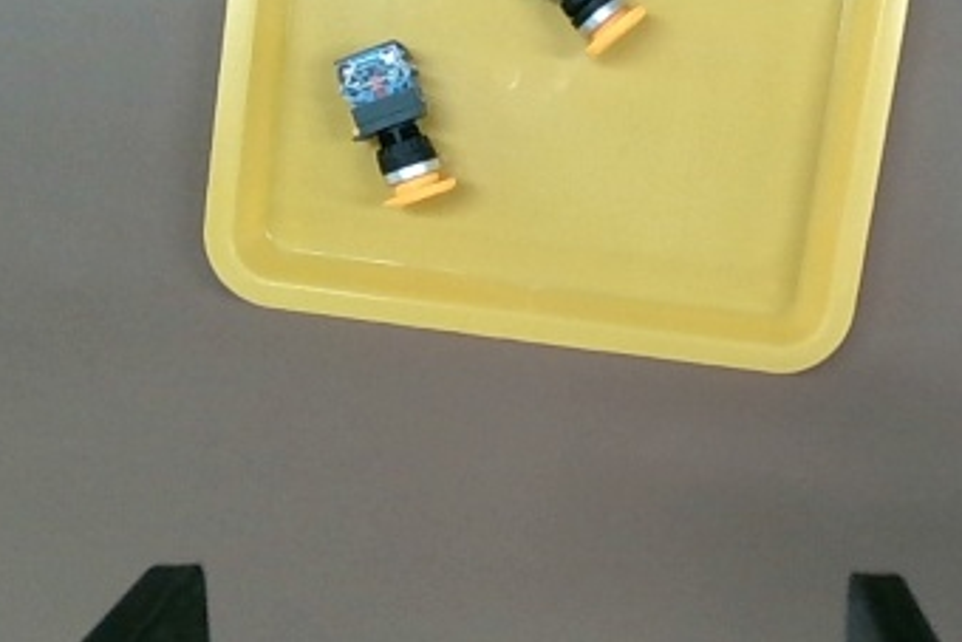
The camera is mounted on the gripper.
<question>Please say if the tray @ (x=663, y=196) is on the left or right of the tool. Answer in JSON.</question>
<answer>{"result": "right"}</answer>
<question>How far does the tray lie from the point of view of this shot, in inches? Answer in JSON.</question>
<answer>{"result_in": 23.0}</answer>
